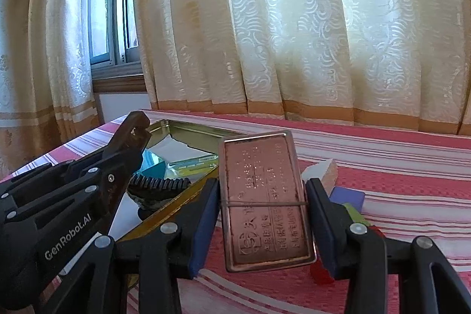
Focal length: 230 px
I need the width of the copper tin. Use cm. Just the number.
4.0
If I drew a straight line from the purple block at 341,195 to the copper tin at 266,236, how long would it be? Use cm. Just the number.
16.7
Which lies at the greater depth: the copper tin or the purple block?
purple block
